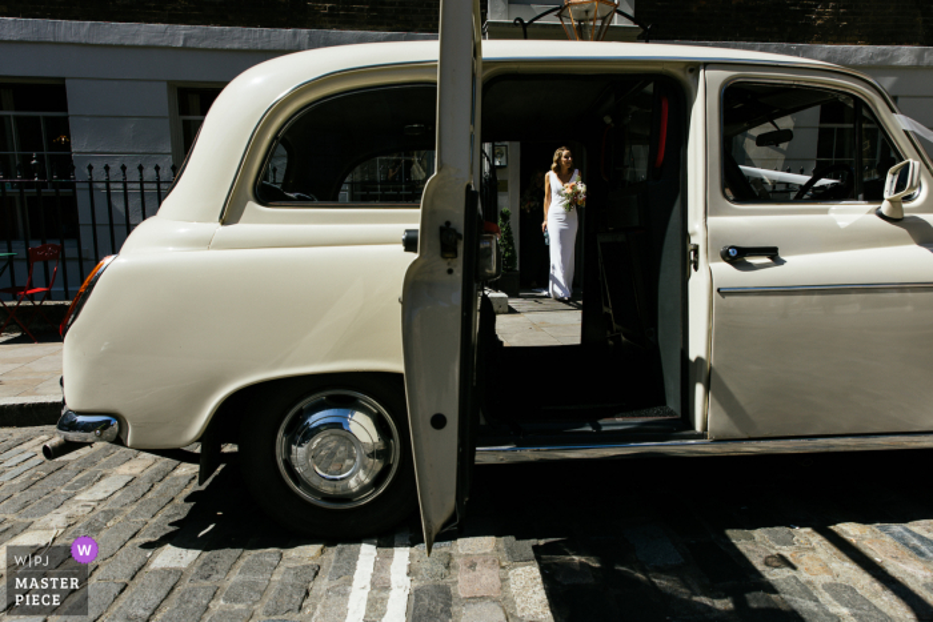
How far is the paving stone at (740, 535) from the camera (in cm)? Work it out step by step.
Edges: (726, 535), (753, 535)
Actual size ≈ 11.6 cm
Size in the image = 753 - 726 = 27 px
Focal length ≈ 600 px
Distance = focal length * actual size / size in the image = 600 * 11.6 / 27 = 257.8 cm
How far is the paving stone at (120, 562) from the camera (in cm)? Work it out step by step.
Edges: (96, 579), (152, 550)
Actual size ≈ 25.1 cm
Size in the image = sqrt((152 - 96)^2 + (579 - 550)^2) = 63 px
Distance = focal length * actual size / size in the image = 600 * 25.1 / 63 = 239.0 cm
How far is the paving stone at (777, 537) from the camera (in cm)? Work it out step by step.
Edges: (764, 535), (794, 535)
Actual size ≈ 12.9 cm
Size in the image = 794 - 764 = 30 px
Distance = focal length * actual size / size in the image = 600 * 12.9 / 30 = 258.0 cm
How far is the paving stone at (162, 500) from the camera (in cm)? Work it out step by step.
Edges: (132, 520), (186, 475)
Actual size ≈ 34.8 cm
Size in the image = sqrt((186 - 132)^2 + (520 - 475)^2) = 70 px
Distance = focal length * actual size / size in the image = 600 * 34.8 / 70 = 298.3 cm
